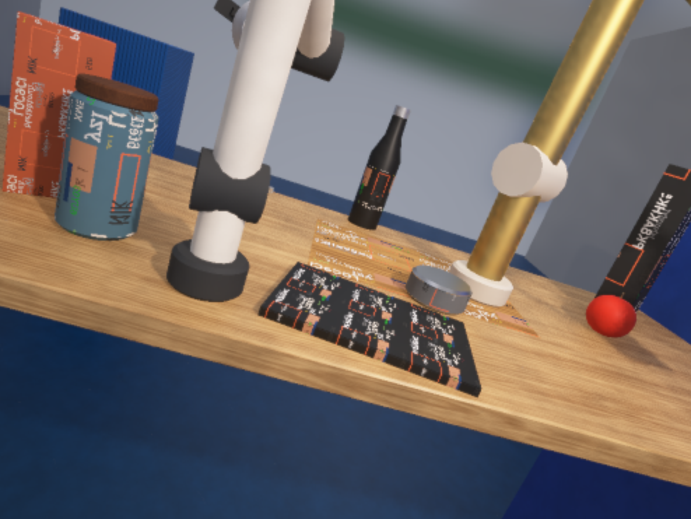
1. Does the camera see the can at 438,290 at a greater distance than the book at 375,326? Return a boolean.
True
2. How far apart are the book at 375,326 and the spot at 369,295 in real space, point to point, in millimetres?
Approximately 77 millimetres.
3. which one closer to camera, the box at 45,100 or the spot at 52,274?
The spot at 52,274 is closer.
